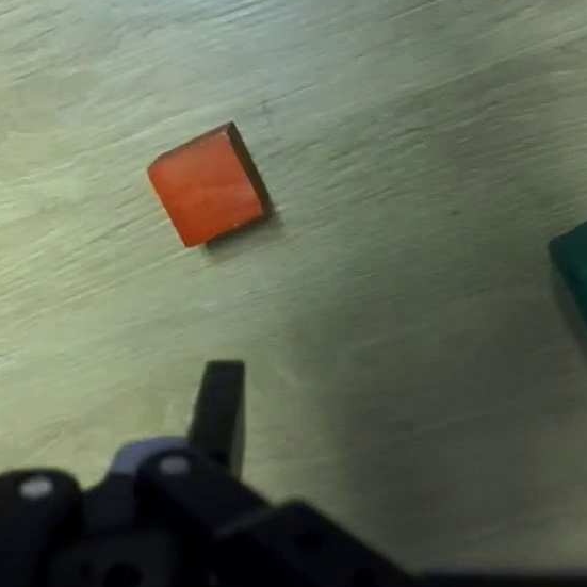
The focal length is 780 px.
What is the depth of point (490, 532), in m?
0.429
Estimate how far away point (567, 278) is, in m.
0.369
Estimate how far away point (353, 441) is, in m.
0.410
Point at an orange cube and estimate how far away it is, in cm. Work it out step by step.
Pixel: (202, 175)
Edges: (165, 207), (254, 165)
Size in the image = sqrt((254 - 165)**2 + (207 - 165)**2) = 98 px
Real size ~ 4.2 cm
Depth = focal length * real size / size in the image = 780 * 4.2 / 98 = 33.4 cm
